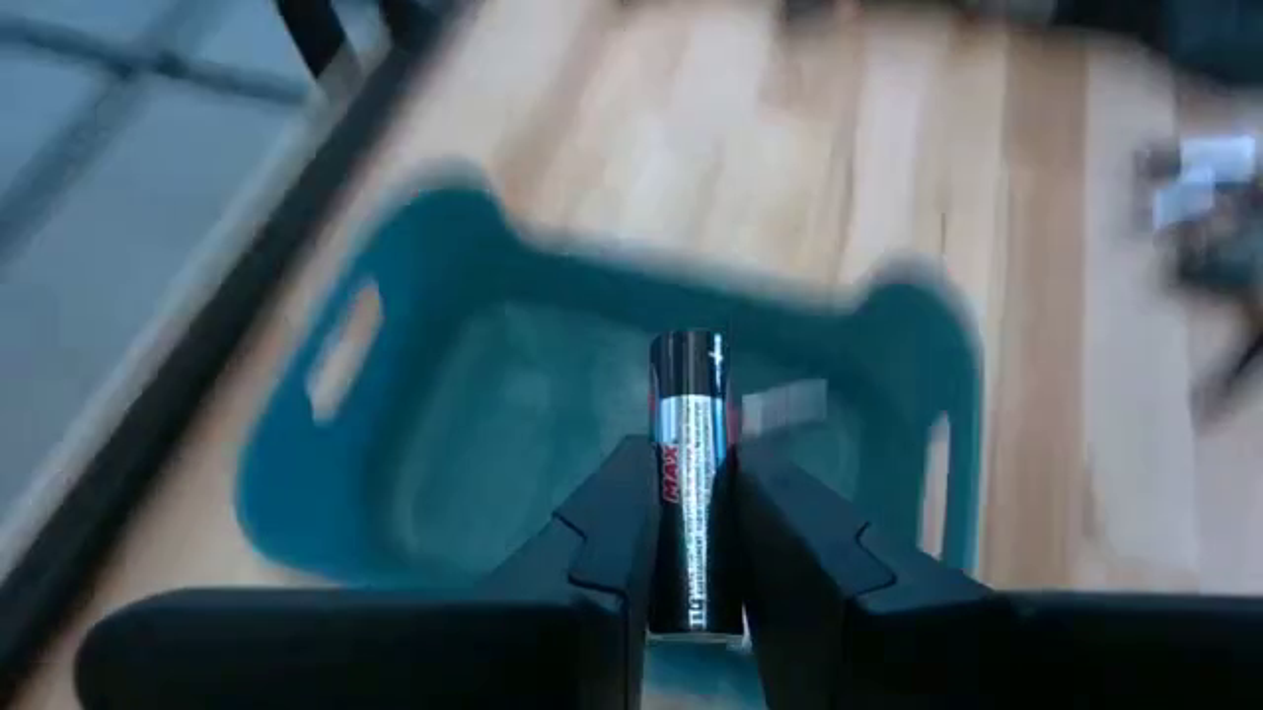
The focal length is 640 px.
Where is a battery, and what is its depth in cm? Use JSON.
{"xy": [695, 604], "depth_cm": 8.6}
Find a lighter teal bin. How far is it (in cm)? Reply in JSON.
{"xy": [397, 492], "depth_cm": 25.3}
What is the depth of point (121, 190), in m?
1.392
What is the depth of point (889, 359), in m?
0.223
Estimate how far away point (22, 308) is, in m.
1.265
